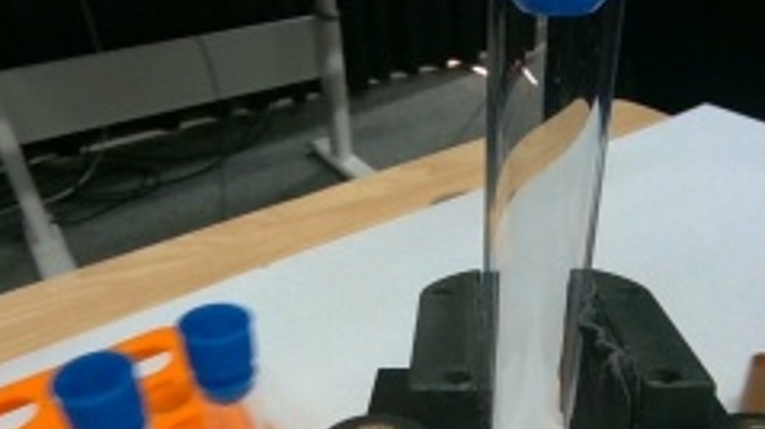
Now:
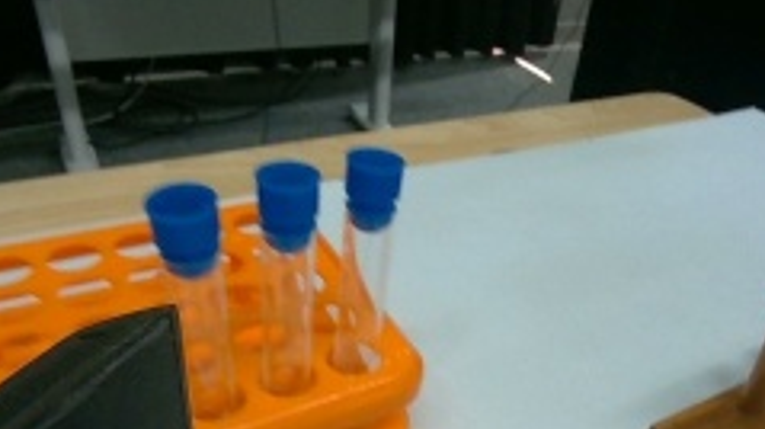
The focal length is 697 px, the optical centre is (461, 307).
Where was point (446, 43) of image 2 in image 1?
[400, 62]
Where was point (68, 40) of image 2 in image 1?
[13, 123]
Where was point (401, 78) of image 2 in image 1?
[360, 105]
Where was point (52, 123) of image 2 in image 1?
[12, 207]
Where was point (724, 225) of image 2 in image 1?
[688, 248]
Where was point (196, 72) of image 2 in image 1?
[152, 131]
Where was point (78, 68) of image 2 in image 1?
[29, 150]
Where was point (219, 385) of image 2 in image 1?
out of view
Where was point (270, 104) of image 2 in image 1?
[231, 152]
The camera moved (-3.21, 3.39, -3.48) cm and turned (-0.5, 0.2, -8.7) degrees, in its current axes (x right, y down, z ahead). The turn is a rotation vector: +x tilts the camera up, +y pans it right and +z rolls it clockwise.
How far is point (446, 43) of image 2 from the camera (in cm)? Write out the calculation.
Match in image 1: (400, 62)
Lens distortion: small
Without the rotation = (400, 62) rotated by (0.5, -0.2, 8.7) degrees = (436, 48)
Parallax in x = 436 − 446 = -10 px
Pixels from centre = 436 − 461 = -25 px
Depth = (focal length × move right − pixels from centre × move ahead) / parallax = (697 × (-3.21) − (-25) × (-3.48)) / (-10) = (-2237.37 − 87) / (-10) = -2324.37 / (-10) = 232.4 cm
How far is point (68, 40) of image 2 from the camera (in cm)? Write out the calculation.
Match in image 1: (13, 123)
Lens distortion: small
Without the rotation = (13, 123) rotated by (0.5, -0.2, 8.7) degrees = (42, 50)
Parallax in x = 42 − 68 = -26 px
Pixels from centre = 42 − 461 = -419 px
Depth = (focal length × move right − pixels from centre × move ahead) / parallax = (697 × (-3.21) − (-419) × (-3.48)) / (-26) = (-2237.37 − 1458.12) / (-26) = -3695.49 / (-26) = 142.1 cm
